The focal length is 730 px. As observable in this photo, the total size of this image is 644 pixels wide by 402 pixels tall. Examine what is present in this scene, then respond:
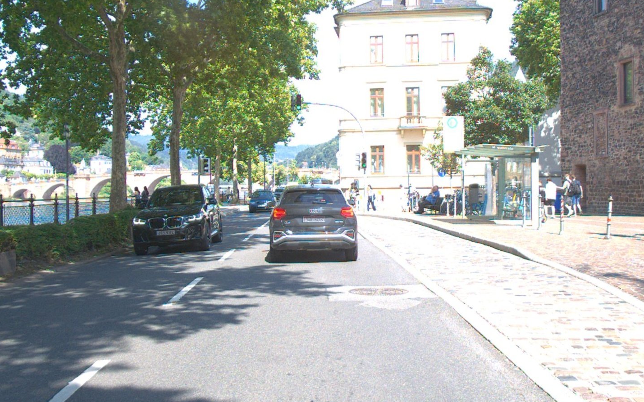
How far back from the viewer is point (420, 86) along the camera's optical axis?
54.5 metres

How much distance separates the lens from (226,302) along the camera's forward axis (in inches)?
381

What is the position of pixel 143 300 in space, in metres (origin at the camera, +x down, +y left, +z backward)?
(1.33, 2.51, -10.25)

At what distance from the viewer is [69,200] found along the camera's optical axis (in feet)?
92.6

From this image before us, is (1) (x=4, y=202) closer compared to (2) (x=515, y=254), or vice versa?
(2) (x=515, y=254)

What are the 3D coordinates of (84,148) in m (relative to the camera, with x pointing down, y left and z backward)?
(-2.39, 11.33, -34.63)

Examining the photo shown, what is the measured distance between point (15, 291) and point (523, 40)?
5998 centimetres

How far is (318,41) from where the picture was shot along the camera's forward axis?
1559 inches

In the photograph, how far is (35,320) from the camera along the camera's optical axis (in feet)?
29.8

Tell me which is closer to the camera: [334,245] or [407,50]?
[334,245]

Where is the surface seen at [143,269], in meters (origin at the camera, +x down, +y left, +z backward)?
(1.30, 3.55, -14.51)

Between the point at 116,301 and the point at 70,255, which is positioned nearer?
the point at 116,301

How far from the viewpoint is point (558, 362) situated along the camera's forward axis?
617 cm

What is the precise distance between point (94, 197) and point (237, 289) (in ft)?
78.9

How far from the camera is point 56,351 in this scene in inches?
280

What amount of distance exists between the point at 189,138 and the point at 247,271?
50706 millimetres

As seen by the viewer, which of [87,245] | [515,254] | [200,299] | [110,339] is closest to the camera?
[110,339]

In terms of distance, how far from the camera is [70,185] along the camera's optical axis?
28352 mm

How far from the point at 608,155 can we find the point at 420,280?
28.4 m

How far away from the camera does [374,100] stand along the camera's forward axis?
55.0 metres

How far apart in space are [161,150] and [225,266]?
48.9 meters

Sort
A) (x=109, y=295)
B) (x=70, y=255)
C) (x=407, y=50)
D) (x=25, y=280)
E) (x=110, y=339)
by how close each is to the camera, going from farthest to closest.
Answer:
1. (x=407, y=50)
2. (x=70, y=255)
3. (x=25, y=280)
4. (x=109, y=295)
5. (x=110, y=339)

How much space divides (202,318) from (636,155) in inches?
1196
